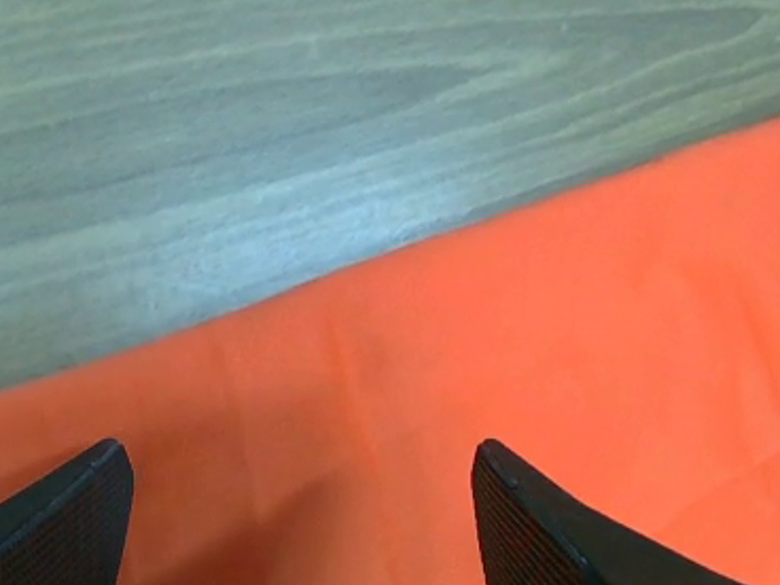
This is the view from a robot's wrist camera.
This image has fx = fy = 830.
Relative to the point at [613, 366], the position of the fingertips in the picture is lower.
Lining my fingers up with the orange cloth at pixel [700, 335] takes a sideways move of 11 cm to the right.
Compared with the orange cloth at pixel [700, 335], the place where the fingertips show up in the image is lower.
